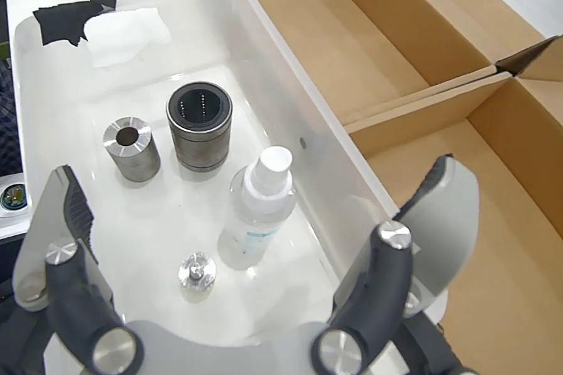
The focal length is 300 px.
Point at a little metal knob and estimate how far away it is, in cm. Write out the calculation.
Position in the image: (196, 271)
Endpoints: (193, 290), (202, 252)
Apparent size = sqrt((202 - 193)^2 + (290 - 252)^2) = 39 px
Real size ≈ 2.8 cm
Depth = focal length * real size / apparent size = 300 * 2.8 / 39 = 21.5 cm
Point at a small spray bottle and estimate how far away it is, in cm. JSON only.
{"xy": [261, 204], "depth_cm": 15.9}
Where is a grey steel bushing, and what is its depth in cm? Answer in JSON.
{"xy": [131, 145], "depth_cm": 23.9}
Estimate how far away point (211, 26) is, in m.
0.30
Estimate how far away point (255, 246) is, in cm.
21.0
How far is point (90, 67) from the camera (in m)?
0.29
